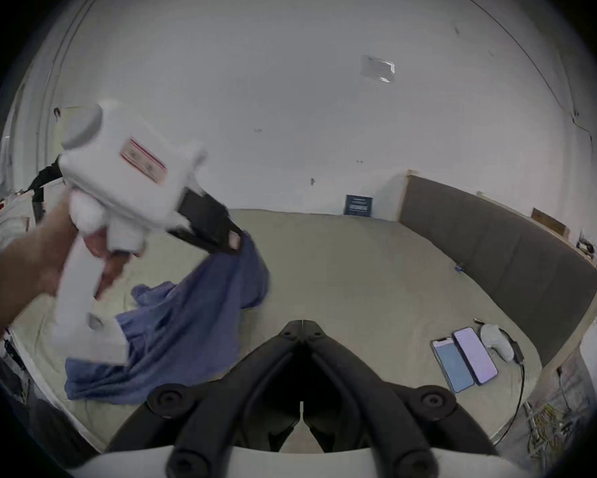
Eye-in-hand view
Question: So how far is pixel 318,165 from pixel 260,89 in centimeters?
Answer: ~57.2 centimeters.

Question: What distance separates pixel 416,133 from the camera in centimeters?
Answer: ~96.2 centimeters.

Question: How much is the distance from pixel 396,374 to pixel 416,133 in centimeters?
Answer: ~130.6 centimeters.

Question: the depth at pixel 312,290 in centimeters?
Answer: ~47.9 centimeters.

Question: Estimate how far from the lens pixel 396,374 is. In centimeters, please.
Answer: ~26.7 centimeters.

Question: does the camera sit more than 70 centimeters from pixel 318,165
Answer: Yes.

